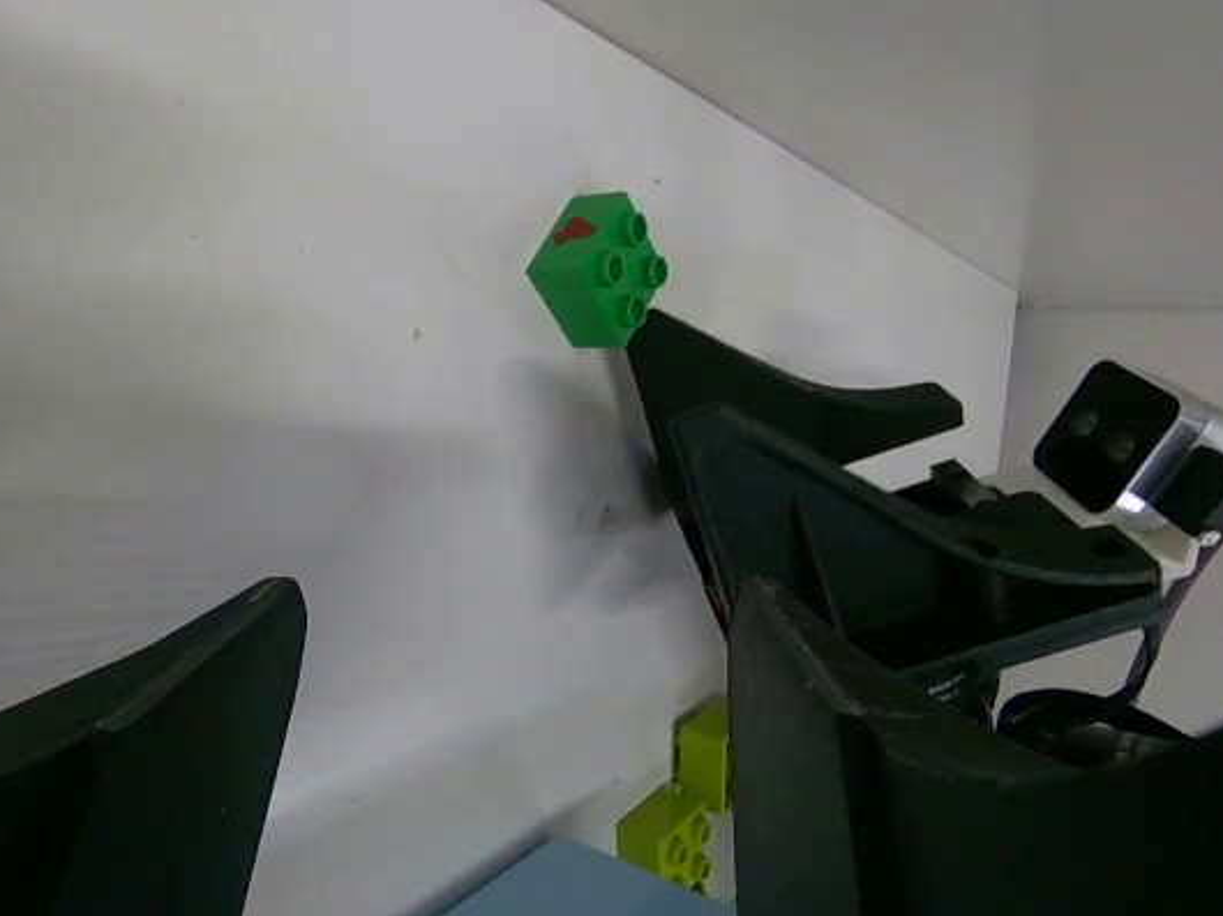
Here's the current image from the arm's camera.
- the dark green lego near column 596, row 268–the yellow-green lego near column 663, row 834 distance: 0.20 metres
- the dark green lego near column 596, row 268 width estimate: 0.04 metres
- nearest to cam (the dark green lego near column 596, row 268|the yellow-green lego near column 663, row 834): the dark green lego
